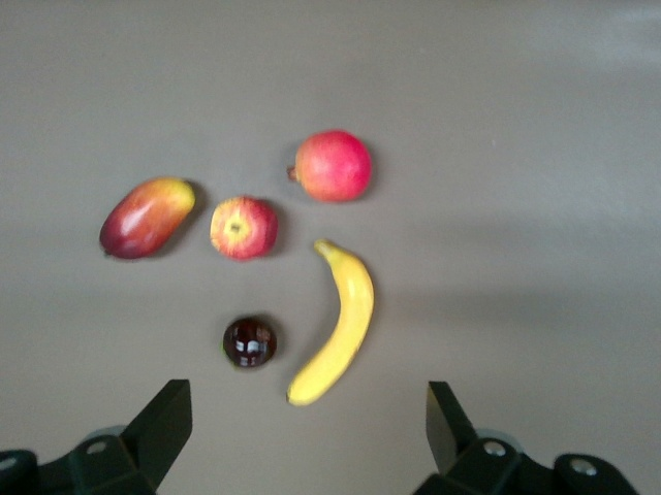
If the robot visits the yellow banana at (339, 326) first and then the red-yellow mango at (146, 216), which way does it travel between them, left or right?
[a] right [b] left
b
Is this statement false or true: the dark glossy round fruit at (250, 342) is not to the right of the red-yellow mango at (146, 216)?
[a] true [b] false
b
